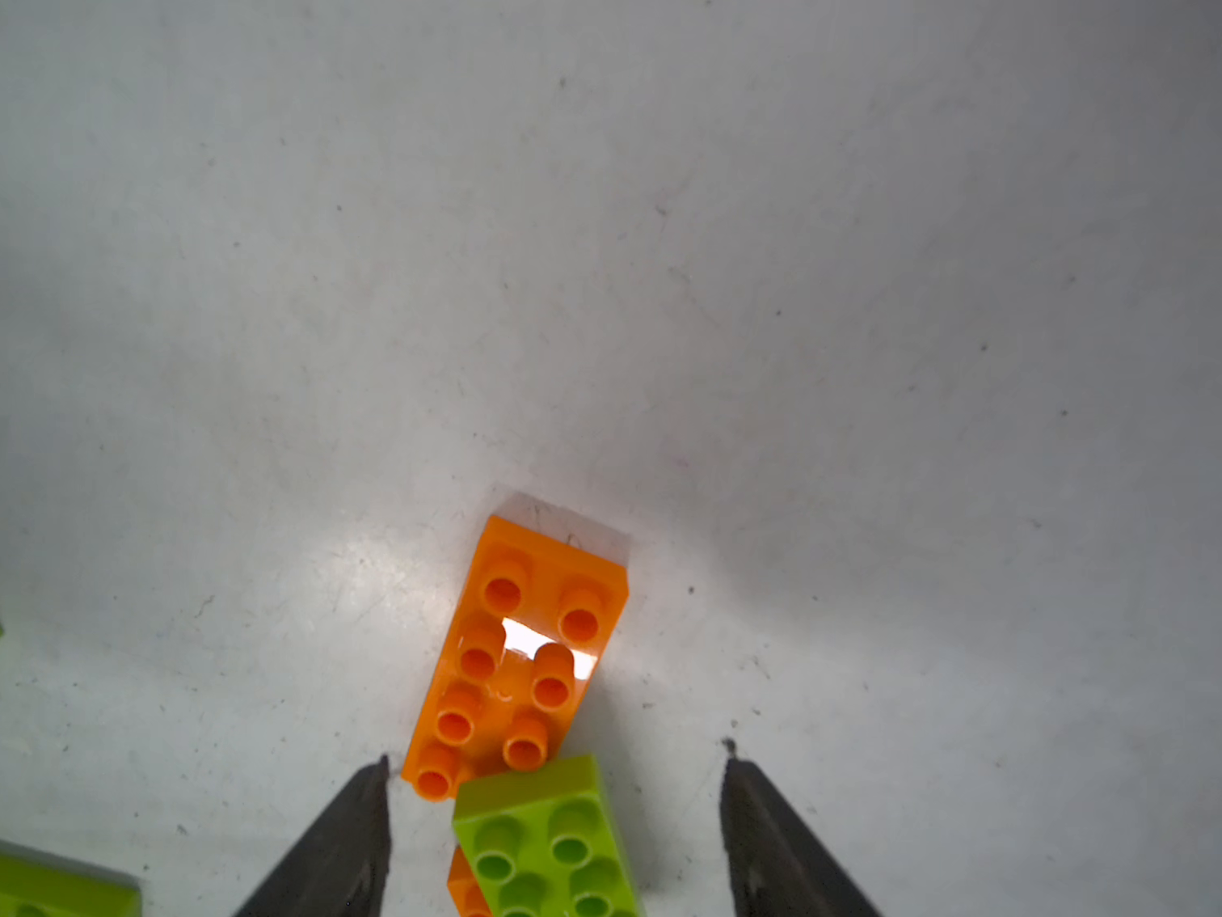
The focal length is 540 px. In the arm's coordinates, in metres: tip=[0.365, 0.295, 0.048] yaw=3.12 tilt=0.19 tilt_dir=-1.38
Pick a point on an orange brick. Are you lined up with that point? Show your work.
Orange brick: at (541, 601)
Where the gripper would land: (570, 715)
Error right in the picture: about -0.006 m
Error up in the picture: about 0.023 m
Picture right, in the arm's axes = (cos(yaw), sin(yaw)) = (cos(3.12), sin(3.12)) = (-1.000, 0.022)
Picture up, in the arm's axes = (-sin(yaw), cos(yaw)) = (-0.022, -1.000)
Move = error right * picture right + error up * picture up = -0.006 * (-1.000, 0.022) + 0.023 * (-0.022, -1.000) = (0.005, -0.023) m
New position = tip + move = (0.365, 0.295) + (0.005, -0.023) = (0.370, 0.272) m
Distance to move = sqrt(0.005^2 + (-0.023)^2) = 0.024 m
Lined up (within 0.02 m)? 0.024 >= 0.02, so no
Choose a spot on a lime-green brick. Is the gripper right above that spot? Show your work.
Lime-green brick: at (537, 830)
Where the gripper would land: (570, 715)
Error right in the picture: about -0.007 m
Error up in the picture: about -0.021 m
Picture right, in the arm's axes = (cos(yaw), sin(yaw)) = (cos(3.12), sin(3.12)) = (-1.000, 0.022)
Picture up, in the arm's axes = (-sin(yaw), cos(yaw)) = (-0.022, -1.000)
Move = error right * picture right + error up * picture up = -0.007 * (-1.000, 0.022) + (-0.021) * (-0.022, -1.000) = (0.007, 0.021) m
New position = tip + move = (0.365, 0.295) + (0.007, 0.021) = (0.372, 0.316) m
Distance to move = sqrt(0.007^2 + 0.021^2) = 0.022 m
Lined up (within 0.02 m)? 0.022 >= 0.02, so no
